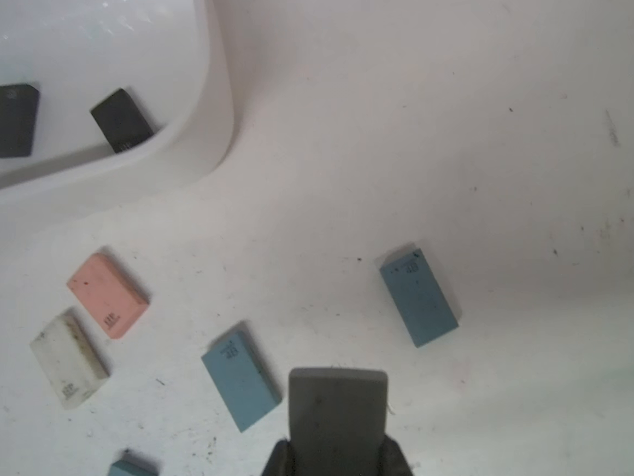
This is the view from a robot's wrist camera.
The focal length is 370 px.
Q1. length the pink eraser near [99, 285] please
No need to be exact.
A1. 5 centimeters

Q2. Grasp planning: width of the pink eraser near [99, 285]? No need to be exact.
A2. 3 centimeters

